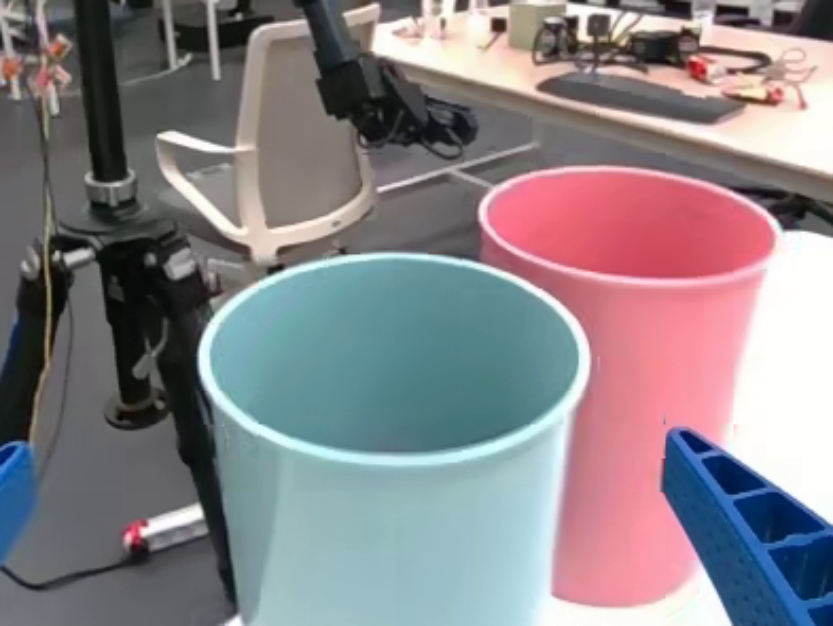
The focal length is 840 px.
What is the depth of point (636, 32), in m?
2.226
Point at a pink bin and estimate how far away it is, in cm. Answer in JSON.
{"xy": [647, 391], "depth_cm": 42.3}
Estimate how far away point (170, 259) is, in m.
0.727
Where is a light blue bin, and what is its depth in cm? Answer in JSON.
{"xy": [393, 540], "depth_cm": 29.8}
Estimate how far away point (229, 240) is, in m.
2.030
